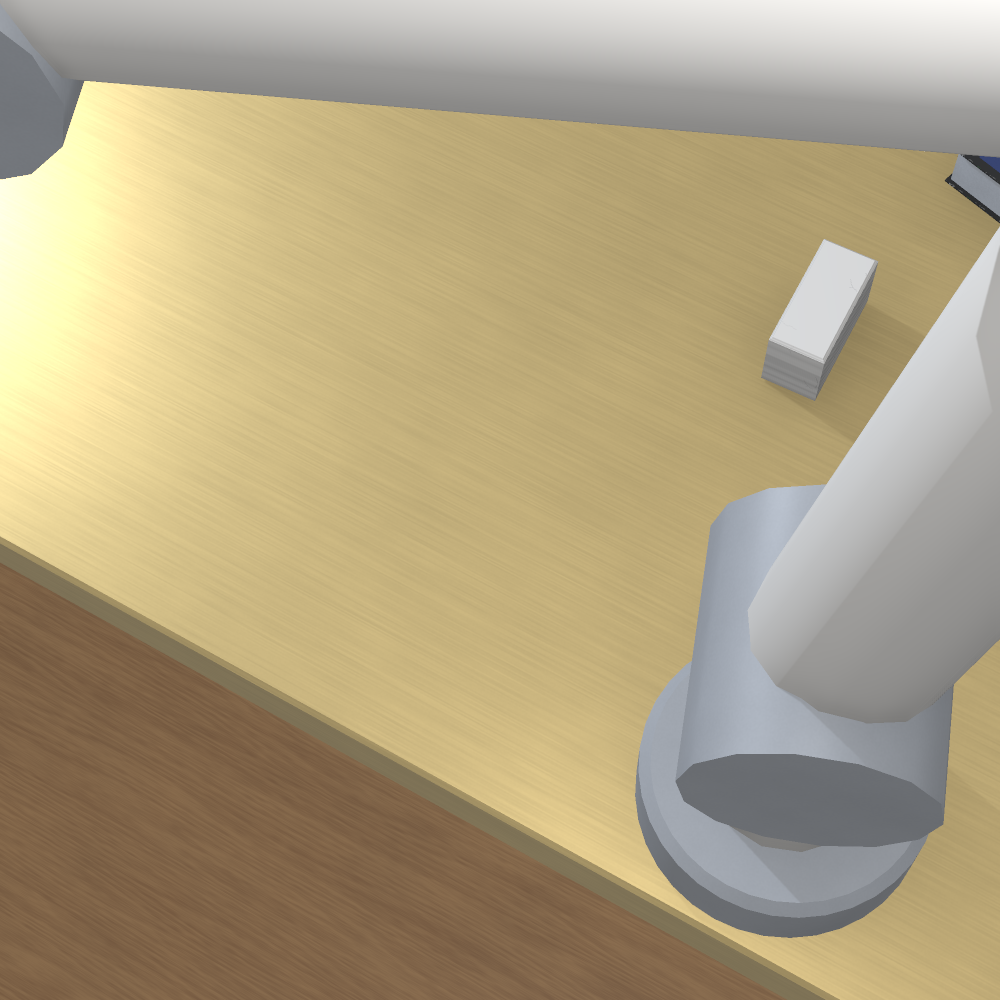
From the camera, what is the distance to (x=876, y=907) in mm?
704

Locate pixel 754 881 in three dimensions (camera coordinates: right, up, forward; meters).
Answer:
(0.087, -0.130, 0.677)

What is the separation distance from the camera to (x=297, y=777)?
150.5 cm

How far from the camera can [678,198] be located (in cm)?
84.7

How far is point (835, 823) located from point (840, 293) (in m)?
0.256

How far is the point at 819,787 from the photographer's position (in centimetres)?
58.2

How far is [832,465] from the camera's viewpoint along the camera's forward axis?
2.586 ft

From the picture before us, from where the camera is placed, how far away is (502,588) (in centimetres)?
76.7

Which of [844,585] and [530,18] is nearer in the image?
[530,18]

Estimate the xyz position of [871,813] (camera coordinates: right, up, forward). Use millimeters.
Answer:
(111, -94, 595)

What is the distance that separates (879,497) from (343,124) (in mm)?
451

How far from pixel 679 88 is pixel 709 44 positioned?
0.013 m

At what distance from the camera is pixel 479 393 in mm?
806

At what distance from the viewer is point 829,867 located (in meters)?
0.679

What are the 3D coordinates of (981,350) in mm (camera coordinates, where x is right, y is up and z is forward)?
(101, 31, 417)

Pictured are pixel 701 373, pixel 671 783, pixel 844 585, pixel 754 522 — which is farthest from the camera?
pixel 701 373

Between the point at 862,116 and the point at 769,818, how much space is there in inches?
12.05

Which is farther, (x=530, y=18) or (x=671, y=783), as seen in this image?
(x=671, y=783)

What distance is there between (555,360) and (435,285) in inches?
2.43

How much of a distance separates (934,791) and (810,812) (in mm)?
44

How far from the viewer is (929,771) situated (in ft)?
1.886

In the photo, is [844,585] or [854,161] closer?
[844,585]

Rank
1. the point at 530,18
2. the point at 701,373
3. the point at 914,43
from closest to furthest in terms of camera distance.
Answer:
1. the point at 914,43
2. the point at 530,18
3. the point at 701,373
